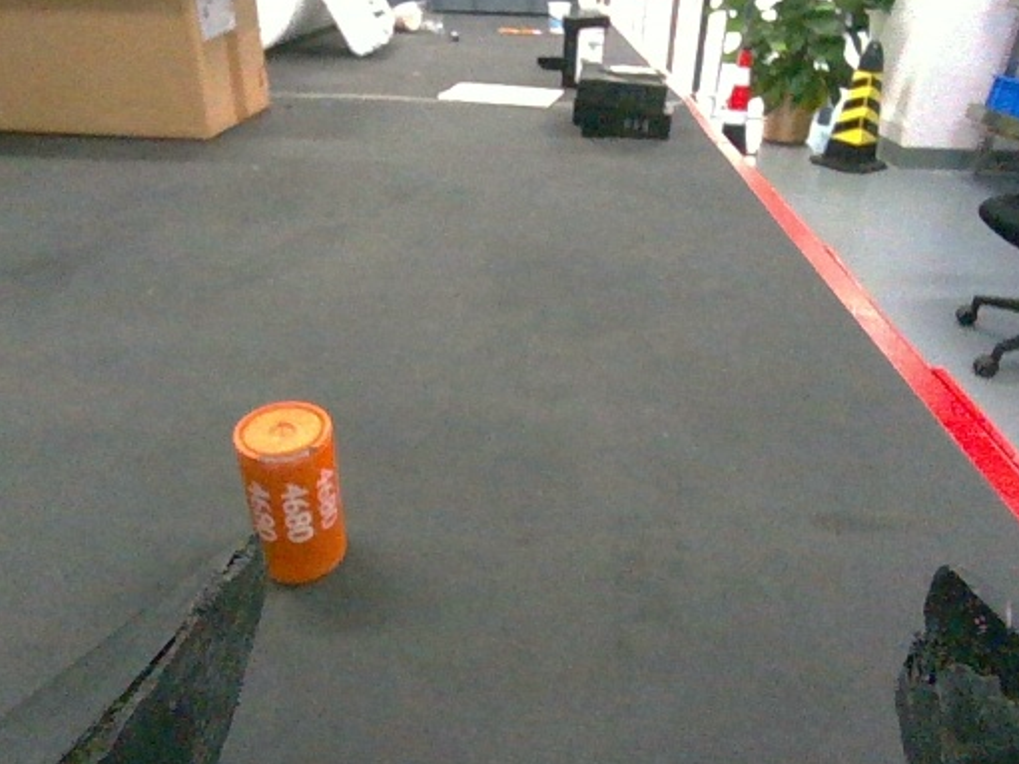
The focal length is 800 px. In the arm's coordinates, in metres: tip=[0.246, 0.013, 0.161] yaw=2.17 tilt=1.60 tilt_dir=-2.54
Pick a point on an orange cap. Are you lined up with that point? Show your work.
Orange cap: at (290, 491)
Spot straight below the gripper: below the image
Offset right in the image ≈ -0.104 m
Offset up in the image ≈ 0.227 m
Image right, in the arm's axes = (cos(yaw), sin(yaw)) = (cos(2.17), sin(2.17)) = (-0.564, 0.826)
Image up, in the arm's axes = (-sin(yaw), cos(yaw)) = (-0.826, -0.564)
Move = offset right × image right + offset up × image up = -0.104 × (-0.564, 0.826) + 0.227 × (-0.826, -0.564) = (-0.129, -0.214) m
Goal = tip + move = (0.246, 0.013) + (-0.129, -0.214) = (0.117, -0.201) m
Distance to move = √((-0.129)² + (-0.214)²) = 0.250 m
Lined up (within 0.02 m)? 0.250 ≥ 0.02, so no
